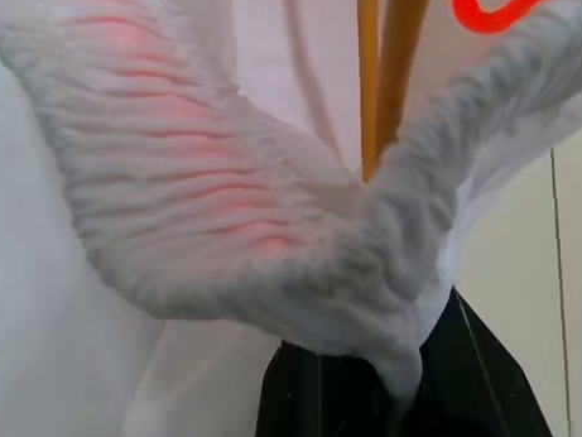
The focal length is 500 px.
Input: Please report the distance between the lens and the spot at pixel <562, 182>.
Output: It's 0.231 meters away.
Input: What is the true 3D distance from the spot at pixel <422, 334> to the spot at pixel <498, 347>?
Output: About 0.010 meters.
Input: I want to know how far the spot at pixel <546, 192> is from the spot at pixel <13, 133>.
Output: 0.213 meters or so.
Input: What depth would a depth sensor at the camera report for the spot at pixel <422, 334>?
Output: Approximately 0.064 meters.
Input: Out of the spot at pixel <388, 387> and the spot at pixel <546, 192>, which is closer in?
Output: The spot at pixel <388, 387>, by the look of it.
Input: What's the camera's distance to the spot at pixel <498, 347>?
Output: I'd say 0.063 meters.
